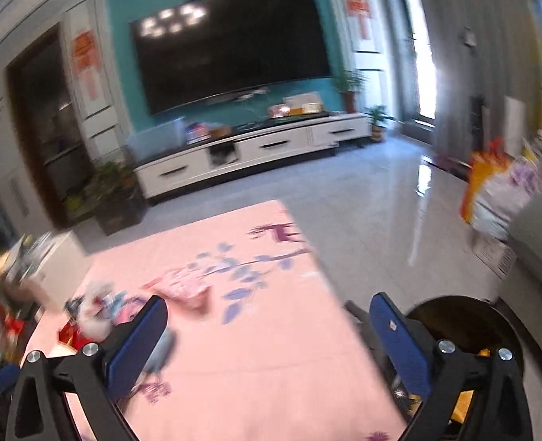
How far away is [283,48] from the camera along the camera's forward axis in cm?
175.2

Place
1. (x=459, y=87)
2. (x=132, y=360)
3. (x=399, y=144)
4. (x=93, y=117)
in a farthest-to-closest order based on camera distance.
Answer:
1. (x=399, y=144)
2. (x=93, y=117)
3. (x=459, y=87)
4. (x=132, y=360)

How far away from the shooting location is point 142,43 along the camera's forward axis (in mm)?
1439

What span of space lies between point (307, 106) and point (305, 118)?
9.00 inches

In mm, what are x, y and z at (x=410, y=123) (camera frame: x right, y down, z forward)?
(1550, -1090, 2258)

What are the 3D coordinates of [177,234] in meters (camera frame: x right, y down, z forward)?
(-0.243, 0.035, 0.600)

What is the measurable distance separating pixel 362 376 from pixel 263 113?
2134 mm

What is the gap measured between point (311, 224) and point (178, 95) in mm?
1533

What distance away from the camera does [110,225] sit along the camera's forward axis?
1669mm

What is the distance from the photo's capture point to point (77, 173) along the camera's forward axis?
9.054ft

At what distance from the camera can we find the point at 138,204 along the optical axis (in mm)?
1738

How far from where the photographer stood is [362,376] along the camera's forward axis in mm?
232

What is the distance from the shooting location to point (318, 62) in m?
1.873

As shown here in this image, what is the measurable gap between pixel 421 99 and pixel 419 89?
0.120m

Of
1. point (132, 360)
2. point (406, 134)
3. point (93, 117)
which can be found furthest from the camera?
point (406, 134)

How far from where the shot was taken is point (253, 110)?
2.003m

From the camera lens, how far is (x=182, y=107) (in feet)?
6.090

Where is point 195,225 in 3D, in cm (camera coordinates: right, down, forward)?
(-19.8, 1.2, 62.0)

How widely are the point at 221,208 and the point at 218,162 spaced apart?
19.94 inches

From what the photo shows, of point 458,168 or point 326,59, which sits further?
point 326,59

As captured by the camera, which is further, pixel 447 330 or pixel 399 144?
pixel 399 144

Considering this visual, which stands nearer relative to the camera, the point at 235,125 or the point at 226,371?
the point at 226,371

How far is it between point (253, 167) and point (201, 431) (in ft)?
6.357
